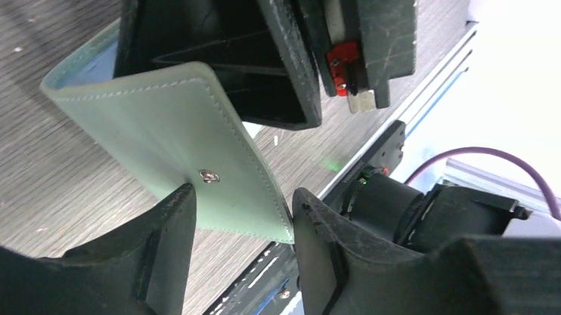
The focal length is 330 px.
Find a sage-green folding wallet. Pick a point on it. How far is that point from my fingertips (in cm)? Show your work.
Where the fingertips would meet: at (242, 189), depth ≈ 14.9 cm
Sage-green folding wallet: at (157, 115), depth ≈ 10.2 cm
Ahead = object depth - fingertip depth = 10.2 - 14.9 = -4.7 cm
Right of the fingertips ≈ -2.6 cm
Down from the fingertips ≈ -2.9 cm
Total distance = sqrt(ahead^2 + right^2 + down^2) = sqrt((-4.7)^2 + (-2.6)^2 + (-2.9)^2) = 6.1 cm
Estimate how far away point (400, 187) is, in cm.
32.8
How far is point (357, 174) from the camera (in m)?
0.342
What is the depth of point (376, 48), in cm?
6.7
